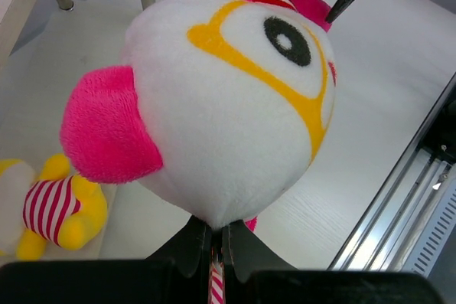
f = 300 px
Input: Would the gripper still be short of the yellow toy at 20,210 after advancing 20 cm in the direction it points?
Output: No
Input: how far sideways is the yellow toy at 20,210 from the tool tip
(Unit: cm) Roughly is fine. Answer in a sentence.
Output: For the fingers to line up with the yellow toy at 20,210, the hand should shift 24 cm to the left.
